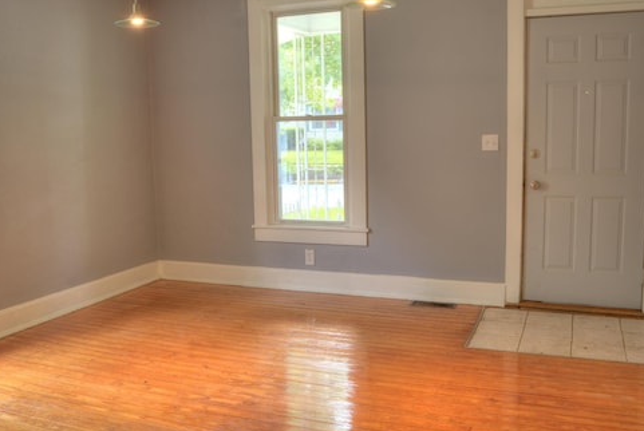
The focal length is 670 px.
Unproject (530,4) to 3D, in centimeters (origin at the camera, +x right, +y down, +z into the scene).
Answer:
(144, -145, 469)

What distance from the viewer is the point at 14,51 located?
439 cm

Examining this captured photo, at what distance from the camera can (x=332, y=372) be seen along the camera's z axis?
147 inches

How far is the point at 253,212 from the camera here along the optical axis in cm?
559

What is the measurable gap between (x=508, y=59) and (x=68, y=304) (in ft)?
12.0

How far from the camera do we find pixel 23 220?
4518 mm

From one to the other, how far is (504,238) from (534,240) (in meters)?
0.21

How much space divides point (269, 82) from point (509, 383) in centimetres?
304

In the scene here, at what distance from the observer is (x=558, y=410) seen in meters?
3.25

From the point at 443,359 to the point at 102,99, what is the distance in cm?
328

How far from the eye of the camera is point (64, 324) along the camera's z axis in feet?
15.3

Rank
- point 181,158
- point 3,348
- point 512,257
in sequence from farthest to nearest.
point 181,158, point 512,257, point 3,348

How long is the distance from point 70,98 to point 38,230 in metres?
1.02

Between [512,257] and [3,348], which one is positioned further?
[512,257]

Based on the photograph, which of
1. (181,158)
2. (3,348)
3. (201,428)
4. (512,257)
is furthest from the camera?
(181,158)

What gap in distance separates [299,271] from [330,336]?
1235 millimetres

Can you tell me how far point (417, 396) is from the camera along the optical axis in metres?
3.41

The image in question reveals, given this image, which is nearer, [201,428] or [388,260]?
[201,428]

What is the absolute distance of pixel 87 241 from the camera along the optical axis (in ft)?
16.8

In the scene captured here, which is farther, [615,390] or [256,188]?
[256,188]

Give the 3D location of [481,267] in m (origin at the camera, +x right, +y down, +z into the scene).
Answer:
(1.17, 0.38, 5.01)

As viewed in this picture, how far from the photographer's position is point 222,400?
3.39 meters

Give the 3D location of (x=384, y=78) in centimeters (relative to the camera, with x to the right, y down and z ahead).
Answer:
(47, -103, 507)
